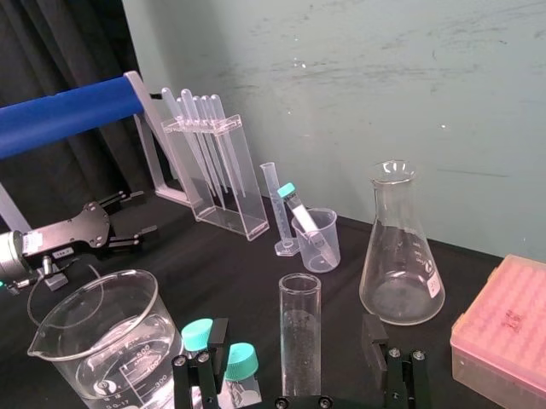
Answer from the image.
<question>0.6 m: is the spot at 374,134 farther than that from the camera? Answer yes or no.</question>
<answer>Yes</answer>
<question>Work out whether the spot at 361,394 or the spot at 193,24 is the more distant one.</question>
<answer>The spot at 193,24, it's more distant.</answer>
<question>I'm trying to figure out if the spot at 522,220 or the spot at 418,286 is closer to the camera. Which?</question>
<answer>It's the spot at 418,286.</answer>
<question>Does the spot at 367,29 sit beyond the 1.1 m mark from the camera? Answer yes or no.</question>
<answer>No</answer>
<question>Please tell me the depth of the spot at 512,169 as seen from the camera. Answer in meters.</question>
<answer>Estimated at 0.572 m.</answer>
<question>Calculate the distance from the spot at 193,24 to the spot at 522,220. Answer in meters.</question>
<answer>That's roughly 1.003 m.</answer>
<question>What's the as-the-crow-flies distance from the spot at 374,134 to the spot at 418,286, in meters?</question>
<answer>Around 0.494 m.</answer>
